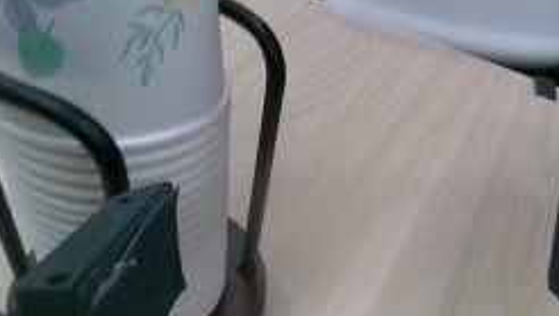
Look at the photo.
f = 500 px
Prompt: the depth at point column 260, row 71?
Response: 16.4 inches

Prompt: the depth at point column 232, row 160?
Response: 12.5 inches

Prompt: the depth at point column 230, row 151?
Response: 12.8 inches

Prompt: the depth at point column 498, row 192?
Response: 13.0 inches

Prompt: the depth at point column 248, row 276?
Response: 9.0 inches

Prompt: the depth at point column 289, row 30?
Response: 19.4 inches

